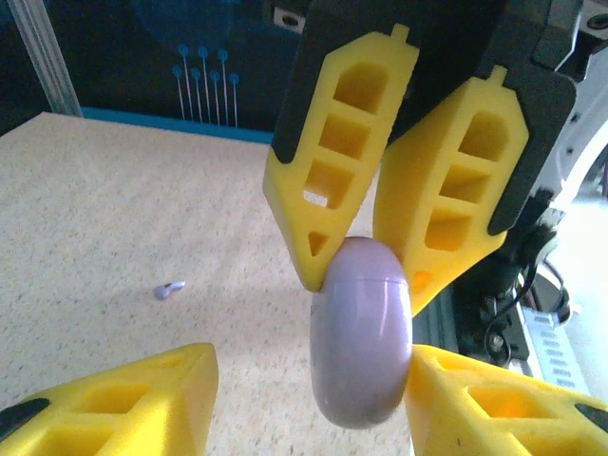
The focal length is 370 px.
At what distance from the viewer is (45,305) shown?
391mm

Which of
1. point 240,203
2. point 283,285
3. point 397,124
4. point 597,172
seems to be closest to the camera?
point 397,124

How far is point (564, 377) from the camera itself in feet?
1.19

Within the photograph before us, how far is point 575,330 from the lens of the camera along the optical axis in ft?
1.34

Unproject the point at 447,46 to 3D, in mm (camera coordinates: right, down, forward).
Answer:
(38, -48, 96)

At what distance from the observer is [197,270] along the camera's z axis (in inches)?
17.32

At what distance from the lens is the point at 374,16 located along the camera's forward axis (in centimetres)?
7.8

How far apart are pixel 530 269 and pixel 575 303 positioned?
0.13m

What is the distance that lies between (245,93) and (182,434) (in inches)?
26.82

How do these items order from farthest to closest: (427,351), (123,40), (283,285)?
(123,40)
(283,285)
(427,351)

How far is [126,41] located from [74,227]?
38.2 cm

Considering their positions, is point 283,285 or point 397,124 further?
point 283,285

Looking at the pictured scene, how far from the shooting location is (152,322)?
1.257 ft

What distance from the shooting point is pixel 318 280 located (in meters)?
0.09

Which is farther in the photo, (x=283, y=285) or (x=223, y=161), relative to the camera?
(x=223, y=161)

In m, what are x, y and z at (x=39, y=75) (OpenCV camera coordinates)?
(-0.503, -0.289, 0.696)

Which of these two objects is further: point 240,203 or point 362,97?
point 240,203

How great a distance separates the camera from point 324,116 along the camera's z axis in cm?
8.3

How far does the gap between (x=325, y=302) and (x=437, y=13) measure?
8.1 centimetres

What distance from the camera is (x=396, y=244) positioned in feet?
0.32

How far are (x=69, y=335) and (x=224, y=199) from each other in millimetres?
262

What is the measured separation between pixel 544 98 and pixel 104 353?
1.303 feet

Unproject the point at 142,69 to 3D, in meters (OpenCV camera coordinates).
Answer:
(-0.305, -0.297, 0.691)
